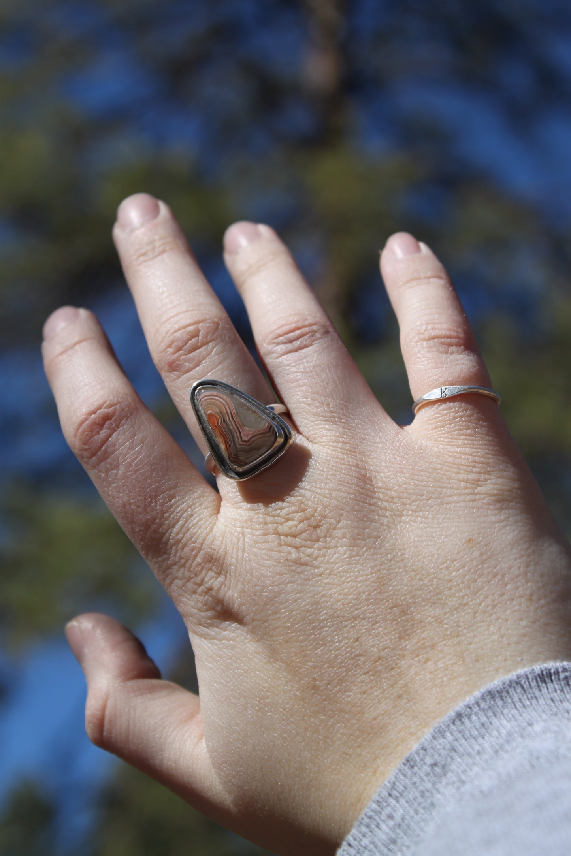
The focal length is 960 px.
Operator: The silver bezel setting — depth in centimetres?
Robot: 20.2 cm.
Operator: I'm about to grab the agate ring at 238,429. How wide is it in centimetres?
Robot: 1.8 cm.
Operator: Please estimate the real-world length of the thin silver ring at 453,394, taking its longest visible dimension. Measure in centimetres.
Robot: 1.9 cm.
